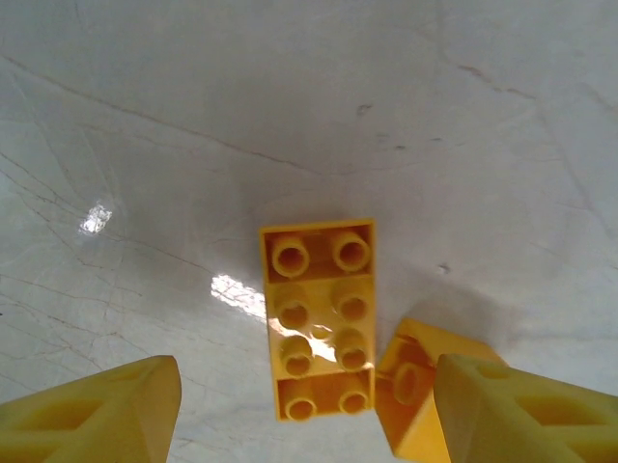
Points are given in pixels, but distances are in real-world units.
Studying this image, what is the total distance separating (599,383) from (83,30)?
0.220 meters

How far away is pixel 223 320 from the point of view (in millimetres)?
127

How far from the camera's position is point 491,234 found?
12.9 cm

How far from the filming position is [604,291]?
5.57 inches

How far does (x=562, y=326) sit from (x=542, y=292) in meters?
0.019

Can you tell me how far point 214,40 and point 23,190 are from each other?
2.72 inches

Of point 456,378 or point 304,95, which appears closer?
point 456,378

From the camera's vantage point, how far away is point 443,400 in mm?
88

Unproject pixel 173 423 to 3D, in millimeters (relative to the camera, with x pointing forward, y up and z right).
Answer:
(89, -45, -31)

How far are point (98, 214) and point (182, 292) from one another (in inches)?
1.36

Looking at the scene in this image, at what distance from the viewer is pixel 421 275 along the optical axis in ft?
0.428

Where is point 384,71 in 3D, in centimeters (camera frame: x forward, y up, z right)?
(11.0, 4.7, 2.4)

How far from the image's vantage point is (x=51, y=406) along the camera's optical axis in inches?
2.69

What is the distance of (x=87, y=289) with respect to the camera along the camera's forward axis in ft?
0.388

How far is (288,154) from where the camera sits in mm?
113

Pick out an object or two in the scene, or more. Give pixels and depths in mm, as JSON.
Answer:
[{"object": "long yellow studded plastic brick", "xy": [317, 318], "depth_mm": 107}, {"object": "smaller yellow brick", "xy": [410, 385], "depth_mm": 118}]

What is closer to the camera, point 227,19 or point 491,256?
point 227,19
